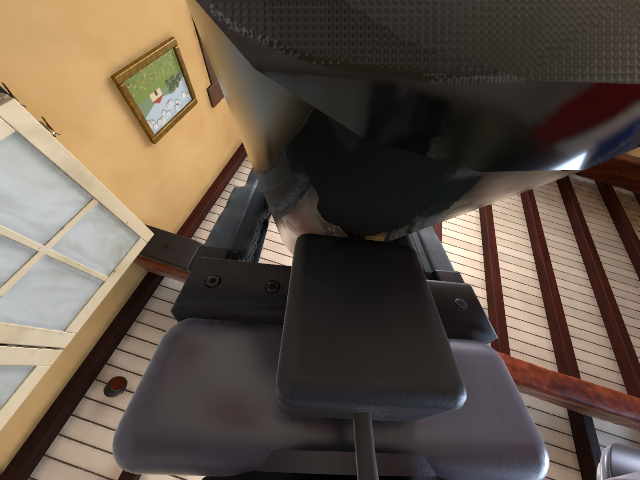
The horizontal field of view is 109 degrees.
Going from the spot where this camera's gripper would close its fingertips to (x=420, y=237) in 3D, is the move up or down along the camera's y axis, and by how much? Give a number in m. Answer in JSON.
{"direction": "down", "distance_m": 0.033}

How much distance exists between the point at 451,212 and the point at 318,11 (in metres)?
0.032

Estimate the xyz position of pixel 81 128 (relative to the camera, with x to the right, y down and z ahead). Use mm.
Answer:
(-1142, -534, 1086)

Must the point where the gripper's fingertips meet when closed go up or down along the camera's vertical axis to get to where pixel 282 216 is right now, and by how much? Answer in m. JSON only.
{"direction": "down", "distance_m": 0.026}

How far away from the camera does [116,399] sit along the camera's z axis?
1.476 metres

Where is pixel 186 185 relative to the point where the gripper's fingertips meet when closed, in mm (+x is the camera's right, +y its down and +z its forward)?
(-1140, -429, 1774)

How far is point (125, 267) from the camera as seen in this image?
1.148 metres

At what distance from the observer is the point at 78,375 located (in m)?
1.428

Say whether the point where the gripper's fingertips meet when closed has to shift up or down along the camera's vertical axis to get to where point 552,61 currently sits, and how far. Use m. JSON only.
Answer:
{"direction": "down", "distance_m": 0.020}

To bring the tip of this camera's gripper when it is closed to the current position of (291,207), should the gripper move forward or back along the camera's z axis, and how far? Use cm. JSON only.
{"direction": "back", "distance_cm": 9.7}

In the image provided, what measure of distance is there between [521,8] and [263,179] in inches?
1.95

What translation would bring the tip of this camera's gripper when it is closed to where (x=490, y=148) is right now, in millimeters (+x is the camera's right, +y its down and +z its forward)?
(9, 26, -134)

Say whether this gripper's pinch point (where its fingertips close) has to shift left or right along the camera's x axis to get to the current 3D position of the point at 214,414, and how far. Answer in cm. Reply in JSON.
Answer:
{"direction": "left", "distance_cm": 2.7}

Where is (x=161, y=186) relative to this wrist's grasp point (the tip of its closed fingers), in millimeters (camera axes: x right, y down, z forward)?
(-1171, -359, 1514)

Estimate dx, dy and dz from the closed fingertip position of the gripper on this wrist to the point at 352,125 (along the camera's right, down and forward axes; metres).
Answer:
(-0.003, 0.024, -0.134)

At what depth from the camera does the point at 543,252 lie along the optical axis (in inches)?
93.22

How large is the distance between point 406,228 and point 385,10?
0.126 ft

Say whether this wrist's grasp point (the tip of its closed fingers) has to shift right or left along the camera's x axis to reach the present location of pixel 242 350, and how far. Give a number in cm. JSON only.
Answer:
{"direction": "left", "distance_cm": 2.5}

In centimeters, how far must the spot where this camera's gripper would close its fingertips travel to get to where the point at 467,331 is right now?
11.3

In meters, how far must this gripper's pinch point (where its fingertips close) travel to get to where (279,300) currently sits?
0.104
